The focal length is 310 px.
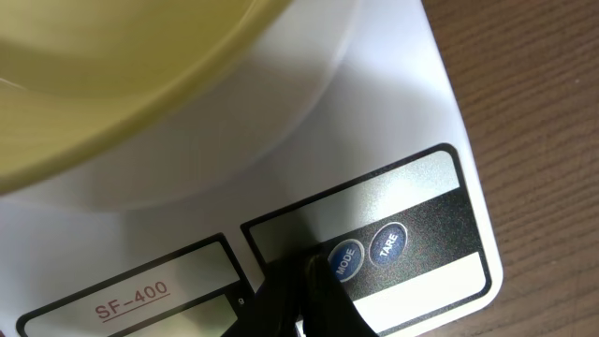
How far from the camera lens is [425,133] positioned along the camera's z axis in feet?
0.290

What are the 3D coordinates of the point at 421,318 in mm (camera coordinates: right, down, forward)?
(40, 51, 102)

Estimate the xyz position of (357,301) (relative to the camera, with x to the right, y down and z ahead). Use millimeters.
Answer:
(18, 43, 98)

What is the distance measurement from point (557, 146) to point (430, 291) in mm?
73

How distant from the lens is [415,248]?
9.6cm

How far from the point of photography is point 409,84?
3.39 inches

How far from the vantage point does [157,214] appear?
87 millimetres

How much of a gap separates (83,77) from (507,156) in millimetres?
140

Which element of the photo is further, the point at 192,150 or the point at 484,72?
the point at 484,72

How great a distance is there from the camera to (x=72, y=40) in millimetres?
79

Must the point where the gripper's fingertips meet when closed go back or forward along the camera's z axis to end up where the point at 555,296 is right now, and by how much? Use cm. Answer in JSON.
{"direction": "forward", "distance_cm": 2.4}

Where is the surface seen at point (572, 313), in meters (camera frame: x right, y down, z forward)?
(0.108, 0.058, 0.120)

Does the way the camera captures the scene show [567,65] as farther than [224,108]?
Yes

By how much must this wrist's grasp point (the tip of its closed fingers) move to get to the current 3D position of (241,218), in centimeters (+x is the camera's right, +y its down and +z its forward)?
(-1.7, -1.9, -0.6)

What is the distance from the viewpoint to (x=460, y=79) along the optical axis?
0.356 ft

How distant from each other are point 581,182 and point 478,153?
43 mm

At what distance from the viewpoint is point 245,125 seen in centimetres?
8.2

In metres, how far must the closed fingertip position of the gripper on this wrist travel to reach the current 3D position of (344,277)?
0.014

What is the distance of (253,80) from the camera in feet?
0.265

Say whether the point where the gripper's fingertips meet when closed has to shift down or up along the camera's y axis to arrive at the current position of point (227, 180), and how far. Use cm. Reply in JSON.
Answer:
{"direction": "up", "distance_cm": 3.0}

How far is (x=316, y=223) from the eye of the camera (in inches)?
3.59

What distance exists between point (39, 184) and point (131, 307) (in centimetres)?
4.4

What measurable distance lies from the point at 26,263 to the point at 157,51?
7.2cm

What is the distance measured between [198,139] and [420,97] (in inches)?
2.49

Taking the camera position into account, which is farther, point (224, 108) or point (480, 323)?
point (480, 323)
